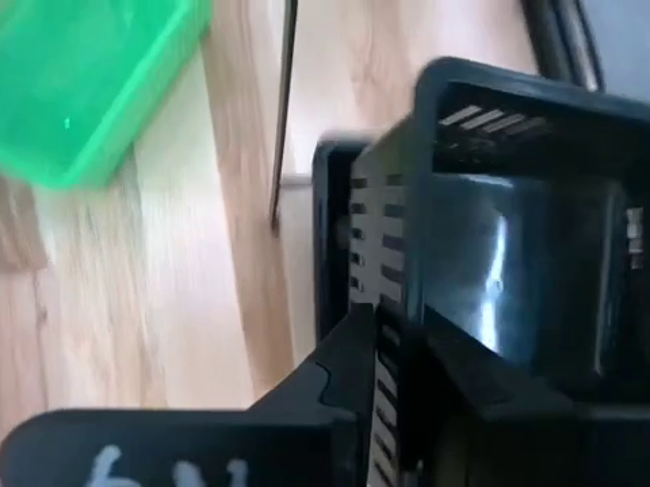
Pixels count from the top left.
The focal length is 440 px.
Is the gripper to the left of the green basket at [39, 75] in the image? Reply YES or NO. NO
Seen from my wrist camera, is the green basket above or below my line, and how far? Tell me briefly. Looks like 5.9 centimetres up.
Forward distance along the approach axis, fingertips to the green basket? Tell me briefly. Estimated 15.9 centimetres.
